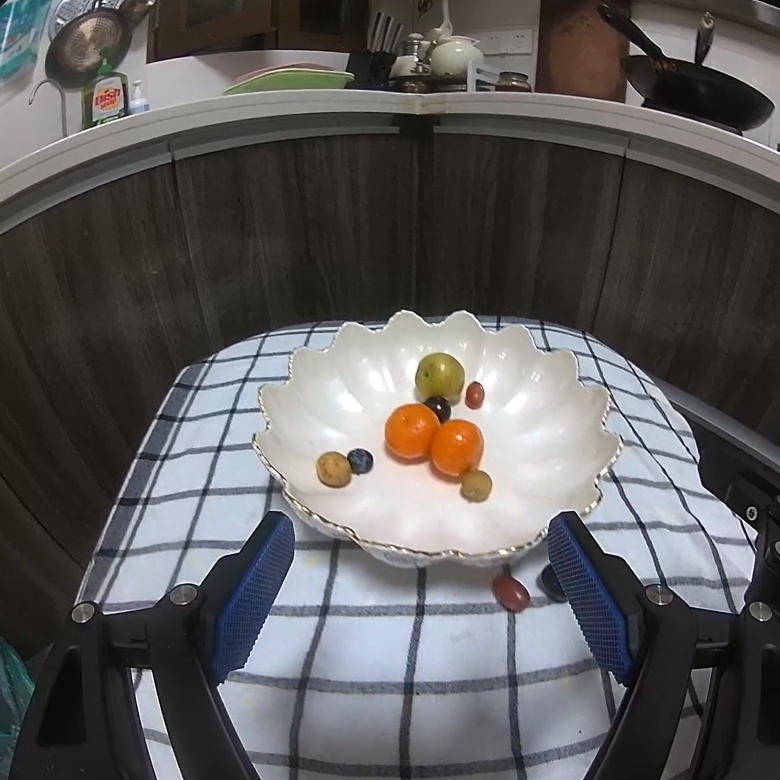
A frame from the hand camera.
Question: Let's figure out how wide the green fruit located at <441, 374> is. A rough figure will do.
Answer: ~5 cm

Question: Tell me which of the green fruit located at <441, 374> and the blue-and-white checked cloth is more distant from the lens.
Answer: the green fruit

